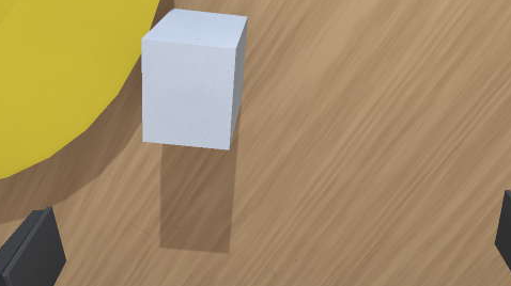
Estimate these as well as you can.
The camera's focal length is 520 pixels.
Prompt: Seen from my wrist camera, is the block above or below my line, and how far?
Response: 0.4 inches up in the wrist view.

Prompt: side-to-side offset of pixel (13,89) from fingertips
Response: That's 4.4 inches left.

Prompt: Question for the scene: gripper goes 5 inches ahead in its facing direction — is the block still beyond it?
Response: Nope.

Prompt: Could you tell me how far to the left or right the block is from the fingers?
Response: 1.2 inches left to line up with the block.

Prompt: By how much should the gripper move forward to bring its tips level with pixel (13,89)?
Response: About 4.3 inches.

